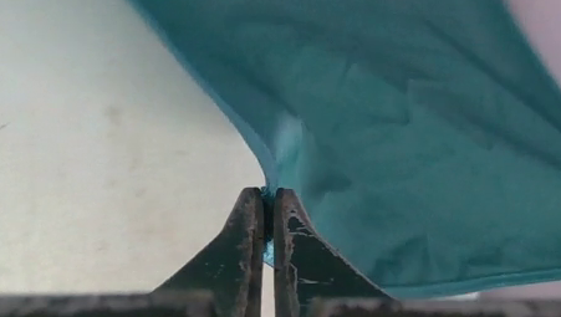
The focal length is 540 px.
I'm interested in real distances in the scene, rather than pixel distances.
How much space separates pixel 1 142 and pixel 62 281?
0.285 feet

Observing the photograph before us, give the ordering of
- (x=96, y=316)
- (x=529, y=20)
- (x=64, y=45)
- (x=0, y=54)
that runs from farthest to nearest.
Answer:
(x=529, y=20) > (x=64, y=45) > (x=0, y=54) > (x=96, y=316)

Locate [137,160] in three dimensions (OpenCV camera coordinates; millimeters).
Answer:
(-88, 1, 330)

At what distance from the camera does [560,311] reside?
0.110 ft

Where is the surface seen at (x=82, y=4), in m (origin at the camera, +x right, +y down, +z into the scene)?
(-0.110, -0.086, 0.291)

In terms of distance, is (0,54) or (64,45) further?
(64,45)

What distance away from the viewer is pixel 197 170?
0.367 m

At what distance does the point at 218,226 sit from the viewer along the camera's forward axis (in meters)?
0.387

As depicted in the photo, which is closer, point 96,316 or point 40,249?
point 96,316

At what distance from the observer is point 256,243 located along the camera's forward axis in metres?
0.102

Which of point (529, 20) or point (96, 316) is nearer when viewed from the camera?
point (96, 316)

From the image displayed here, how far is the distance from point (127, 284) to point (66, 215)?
63mm

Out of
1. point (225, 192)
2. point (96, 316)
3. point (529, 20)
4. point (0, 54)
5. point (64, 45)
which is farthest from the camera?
point (529, 20)

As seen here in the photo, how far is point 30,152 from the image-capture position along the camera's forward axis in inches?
11.04

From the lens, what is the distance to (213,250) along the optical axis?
9.7 cm

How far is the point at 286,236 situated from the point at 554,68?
0.767 metres

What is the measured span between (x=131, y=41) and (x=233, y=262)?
256 mm

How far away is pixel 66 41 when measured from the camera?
0.944ft

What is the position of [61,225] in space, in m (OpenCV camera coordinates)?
(-0.122, 0.037, 0.298)

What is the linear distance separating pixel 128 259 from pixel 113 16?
0.147m

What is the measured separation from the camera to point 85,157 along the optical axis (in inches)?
11.97

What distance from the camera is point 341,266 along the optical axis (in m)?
0.090

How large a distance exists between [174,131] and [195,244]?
82mm
